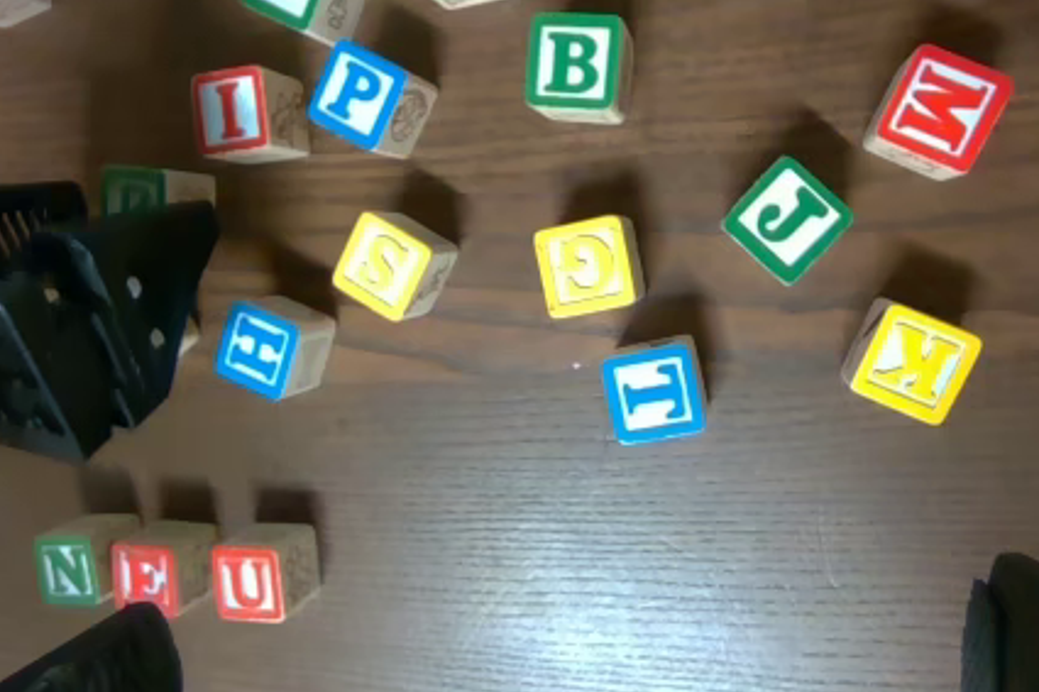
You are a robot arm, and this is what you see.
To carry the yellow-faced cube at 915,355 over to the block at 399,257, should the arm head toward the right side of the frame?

no

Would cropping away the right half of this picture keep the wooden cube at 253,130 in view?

yes

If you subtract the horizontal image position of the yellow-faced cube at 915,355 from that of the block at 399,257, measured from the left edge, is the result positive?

no

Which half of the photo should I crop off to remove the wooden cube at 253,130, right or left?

left

